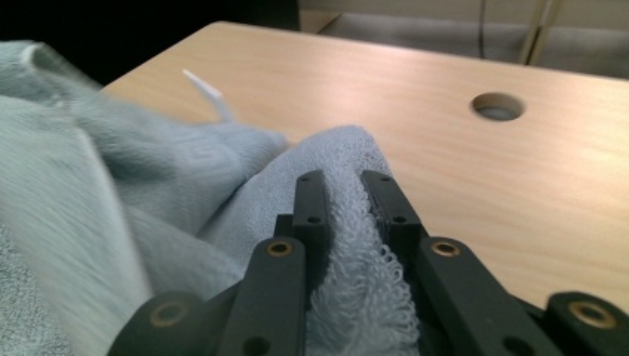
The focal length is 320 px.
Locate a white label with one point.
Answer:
[208,92]

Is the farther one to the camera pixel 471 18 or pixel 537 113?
pixel 471 18

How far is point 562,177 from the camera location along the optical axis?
260mm

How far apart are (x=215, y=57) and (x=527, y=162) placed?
0.459 meters

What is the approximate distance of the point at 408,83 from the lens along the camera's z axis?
0.381m

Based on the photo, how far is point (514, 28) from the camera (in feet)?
3.967

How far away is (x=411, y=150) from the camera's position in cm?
30.7

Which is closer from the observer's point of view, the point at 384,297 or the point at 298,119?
the point at 384,297

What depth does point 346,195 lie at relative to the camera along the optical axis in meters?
0.105

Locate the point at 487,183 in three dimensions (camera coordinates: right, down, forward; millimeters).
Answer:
(145, 5, 269)

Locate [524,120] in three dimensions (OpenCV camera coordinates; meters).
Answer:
(0.203, -0.055, 0.309)

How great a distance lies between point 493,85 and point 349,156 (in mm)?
295

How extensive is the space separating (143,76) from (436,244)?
1.868ft

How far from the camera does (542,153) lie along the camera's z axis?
279 mm

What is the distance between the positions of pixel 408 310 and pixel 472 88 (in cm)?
34.4

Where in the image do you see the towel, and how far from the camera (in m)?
(349, 282), 0.084 m

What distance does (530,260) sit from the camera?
0.723 feet

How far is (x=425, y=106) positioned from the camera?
34.9cm

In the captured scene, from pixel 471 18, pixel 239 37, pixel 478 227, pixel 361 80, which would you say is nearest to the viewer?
pixel 478 227
